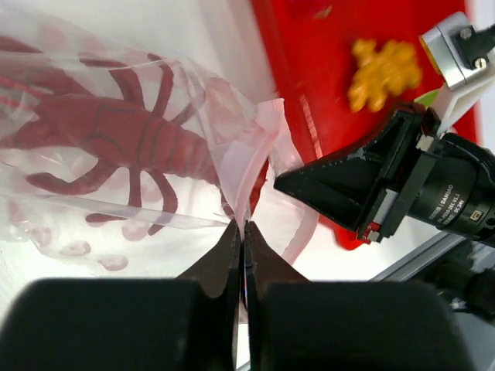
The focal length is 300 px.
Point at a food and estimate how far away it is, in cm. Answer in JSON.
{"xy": [387, 71], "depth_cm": 42.5}
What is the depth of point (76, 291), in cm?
3.3
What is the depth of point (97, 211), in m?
0.321
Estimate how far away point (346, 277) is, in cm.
50.5
